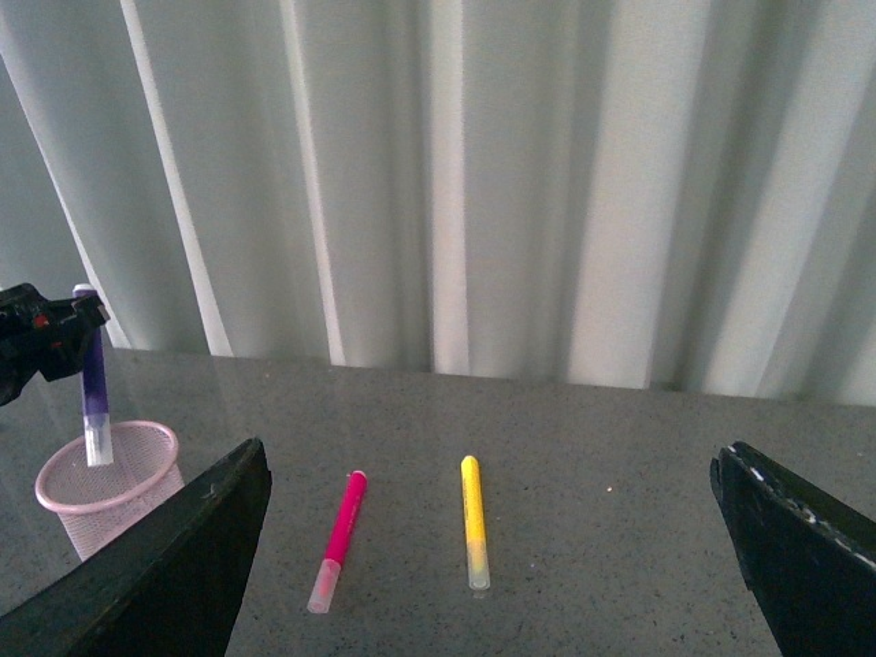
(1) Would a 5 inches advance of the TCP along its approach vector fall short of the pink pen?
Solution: yes
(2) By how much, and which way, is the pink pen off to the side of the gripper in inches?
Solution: 3.5 inches to the left
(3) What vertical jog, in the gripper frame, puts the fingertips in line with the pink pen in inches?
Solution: 11.4 inches down
